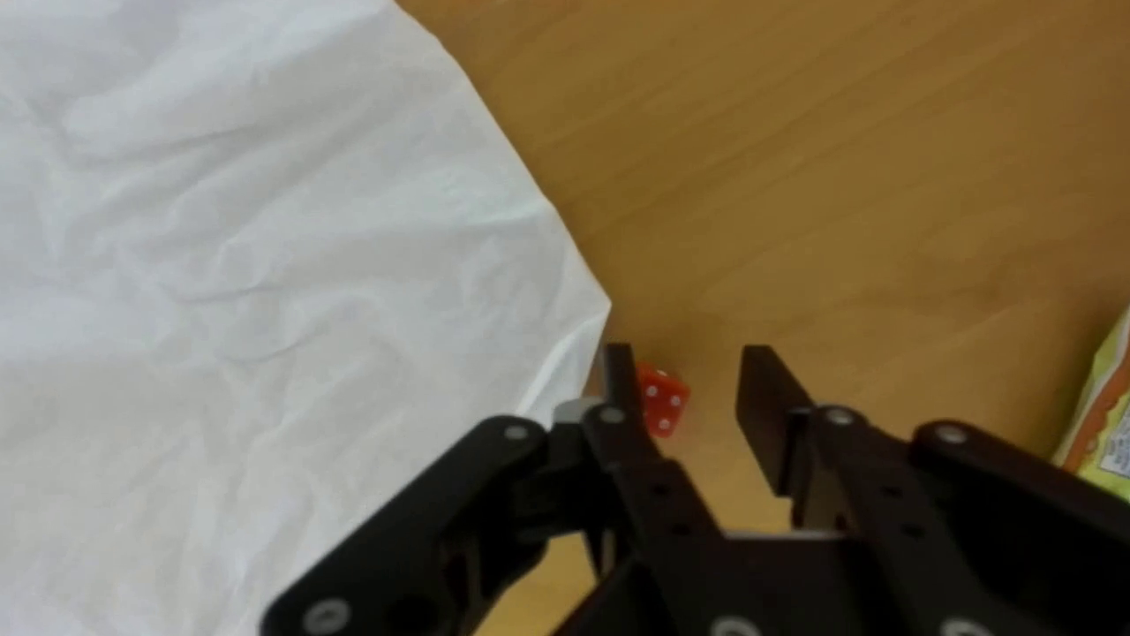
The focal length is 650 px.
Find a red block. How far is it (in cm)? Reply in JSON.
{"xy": [664, 403], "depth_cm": 18.2}
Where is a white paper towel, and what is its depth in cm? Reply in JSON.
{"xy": [308, 264], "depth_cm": 18.0}
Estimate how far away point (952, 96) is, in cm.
18.3
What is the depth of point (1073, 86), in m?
0.183
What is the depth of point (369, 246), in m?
0.179
